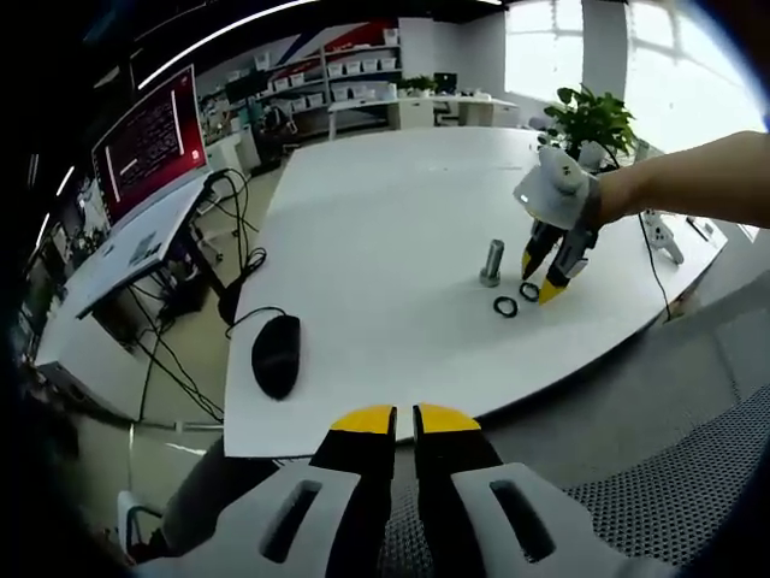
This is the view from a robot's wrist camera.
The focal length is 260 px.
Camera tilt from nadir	43 degrees
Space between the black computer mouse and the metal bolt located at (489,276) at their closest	25.3 cm
